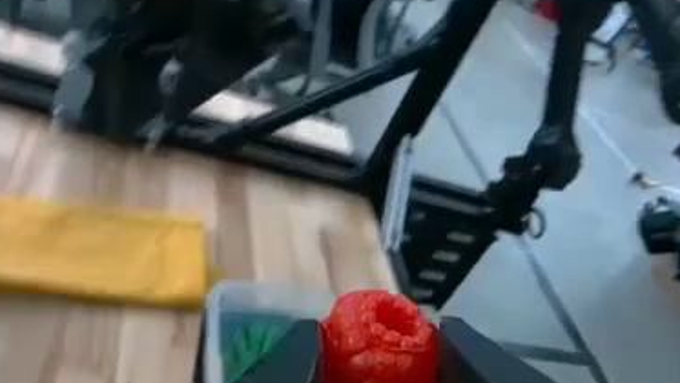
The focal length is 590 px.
In this image, the depth of the spot at 562,201 is roughly 3.46 m.
The front-to-back separation from the spot at 576,203 back to the spot at 613,170 is 0.75 m.
The spot at 336,321 appears at a camera distance of 0.10 m.
The range from the camera to the spot at 555,270 is 2.78 m.
Seen from the camera, of the spot at 593,93 and the spot at 272,296 the further one is the spot at 593,93.
As the crow flies, the spot at 555,270 to the spot at 576,203 is 0.92 m.
